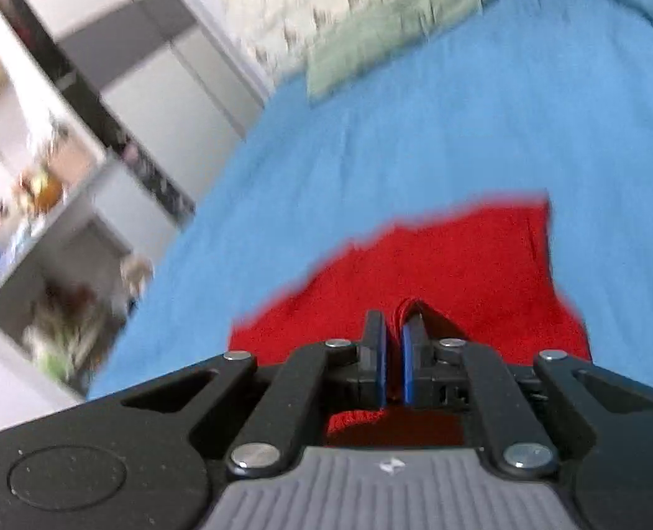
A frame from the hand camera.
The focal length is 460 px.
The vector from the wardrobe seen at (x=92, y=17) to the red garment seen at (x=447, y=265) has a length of 1462 mm.
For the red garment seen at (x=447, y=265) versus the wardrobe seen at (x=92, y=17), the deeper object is the wardrobe.
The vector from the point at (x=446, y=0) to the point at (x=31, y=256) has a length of 1521 mm.
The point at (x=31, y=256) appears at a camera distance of 1329 mm.
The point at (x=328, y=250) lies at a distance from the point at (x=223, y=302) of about 213 mm.
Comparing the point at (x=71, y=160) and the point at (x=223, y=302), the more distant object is the point at (x=71, y=160).
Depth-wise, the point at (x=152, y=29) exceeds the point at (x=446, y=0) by 370 mm.
